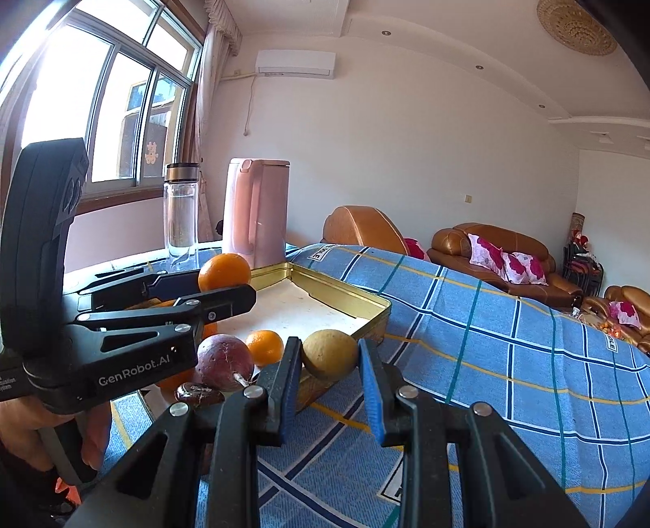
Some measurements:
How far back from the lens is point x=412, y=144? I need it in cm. Its depth is about 225.2 cm.
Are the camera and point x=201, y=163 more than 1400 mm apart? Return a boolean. True
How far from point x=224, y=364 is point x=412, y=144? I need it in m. Best guess: 2.737 m.
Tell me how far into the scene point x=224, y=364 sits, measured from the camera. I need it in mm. I'd say 175 mm.
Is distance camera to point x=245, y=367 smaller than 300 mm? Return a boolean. True
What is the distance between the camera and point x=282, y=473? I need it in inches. 5.3 in, roughly.
